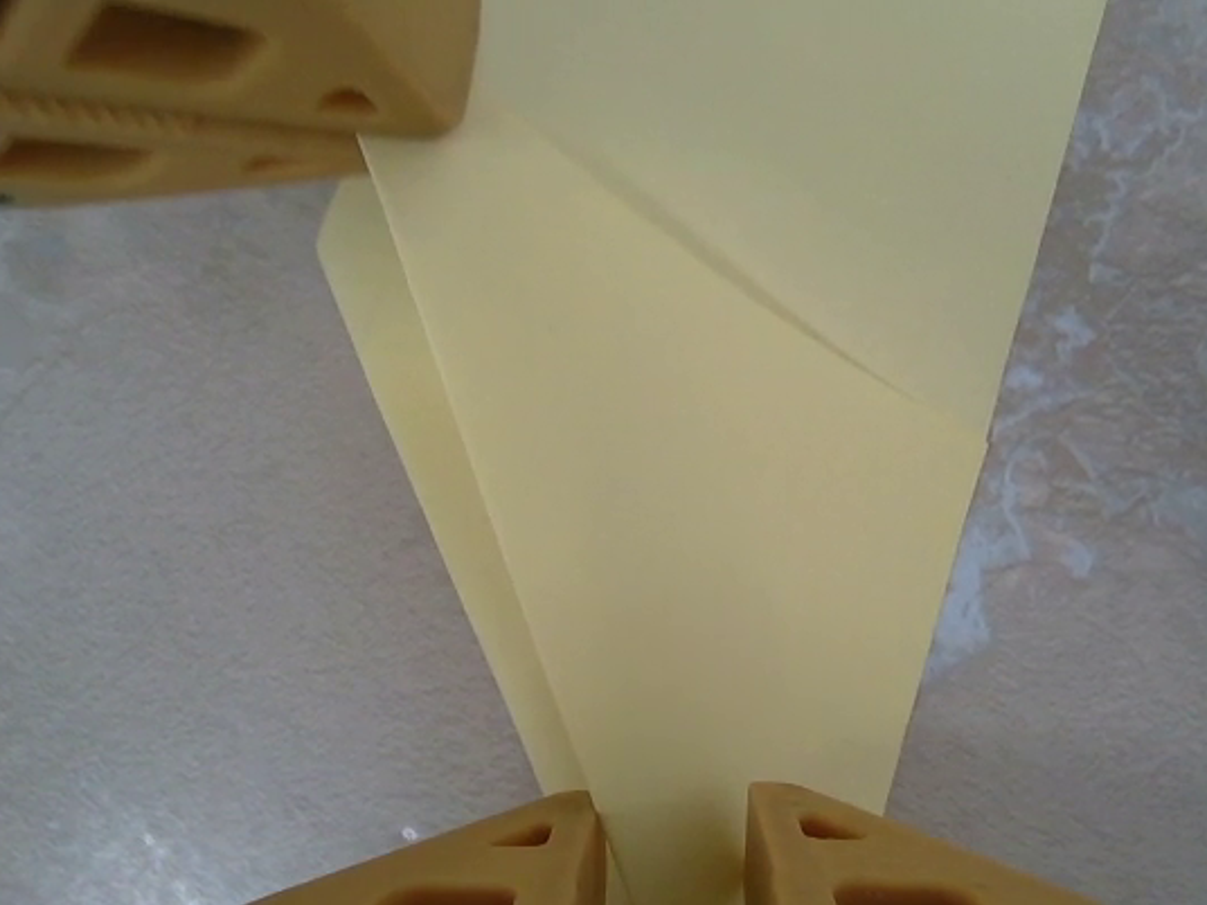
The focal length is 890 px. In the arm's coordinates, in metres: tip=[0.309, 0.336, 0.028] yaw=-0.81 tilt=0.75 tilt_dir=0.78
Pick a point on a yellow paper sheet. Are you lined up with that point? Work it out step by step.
Yellow paper sheet: pixel (854, 131)
Going straight down, the gripper lands at: (681, 821)
Gap right in the picture ≈ 0.024 m
Gap up in the picture ≈ 0.092 m
Picture right, in the arm's axes = (cos(yaw), sin(yaw)) = (cos(-0.81), sin(-0.81)) = (0.689, -0.724)
Picture up, in the arm's axes = (-sin(yaw), cos(yaw)) = (0.724, 0.689)
Move = gap right × picture right + gap up × picture up = 0.024 × (0.689, -0.724) + 0.092 × (0.724, 0.689) = (0.083, 0.046) m
Target = tip + move = (0.309, 0.336) + (0.083, 0.046) = (0.392, 0.382) m
Distance to move = √(0.083² + 0.046²) = 0.095 m
Lined up (within 0.02 m)? 0.095 ≥ 0.02, so no
